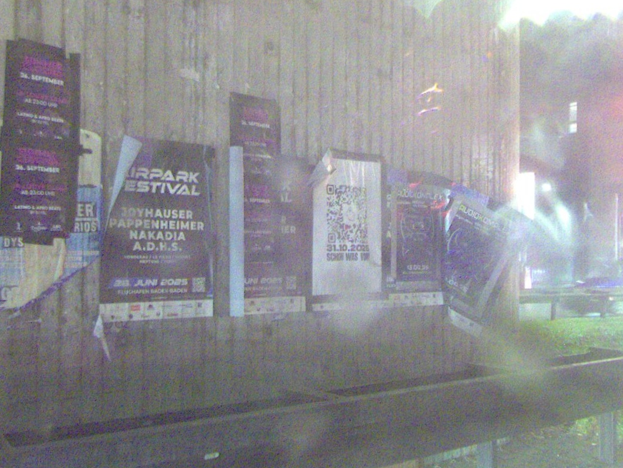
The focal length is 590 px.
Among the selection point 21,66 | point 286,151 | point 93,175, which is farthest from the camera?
point 286,151

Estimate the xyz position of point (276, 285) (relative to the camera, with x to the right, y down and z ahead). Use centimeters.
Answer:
(-20, 27, 324)

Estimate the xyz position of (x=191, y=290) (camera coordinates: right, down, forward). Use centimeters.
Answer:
(-60, 27, 289)

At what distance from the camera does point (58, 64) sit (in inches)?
96.4

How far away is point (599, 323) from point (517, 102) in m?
8.05

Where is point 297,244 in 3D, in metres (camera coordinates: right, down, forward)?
(-0.08, 0.05, 3.29)

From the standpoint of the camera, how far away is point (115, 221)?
265cm

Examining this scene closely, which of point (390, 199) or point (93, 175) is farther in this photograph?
point (390, 199)

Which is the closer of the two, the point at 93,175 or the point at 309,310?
the point at 93,175

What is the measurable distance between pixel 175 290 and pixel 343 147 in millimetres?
1385

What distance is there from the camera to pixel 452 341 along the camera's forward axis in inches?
165

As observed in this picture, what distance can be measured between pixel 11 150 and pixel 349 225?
1.94 metres

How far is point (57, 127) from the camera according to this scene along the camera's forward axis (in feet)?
8.14

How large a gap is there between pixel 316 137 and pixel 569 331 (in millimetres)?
8244

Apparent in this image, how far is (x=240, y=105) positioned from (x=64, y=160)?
1.00 m

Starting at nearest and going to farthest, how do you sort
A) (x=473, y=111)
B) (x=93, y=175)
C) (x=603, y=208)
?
(x=93, y=175) → (x=473, y=111) → (x=603, y=208)

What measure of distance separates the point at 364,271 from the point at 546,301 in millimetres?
10582

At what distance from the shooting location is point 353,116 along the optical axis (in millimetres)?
3659

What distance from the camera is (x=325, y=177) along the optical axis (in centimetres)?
350

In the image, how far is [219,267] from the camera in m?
2.99

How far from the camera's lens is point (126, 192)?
8.78 ft

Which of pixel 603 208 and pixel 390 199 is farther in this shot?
pixel 603 208

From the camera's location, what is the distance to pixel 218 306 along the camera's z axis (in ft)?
9.74
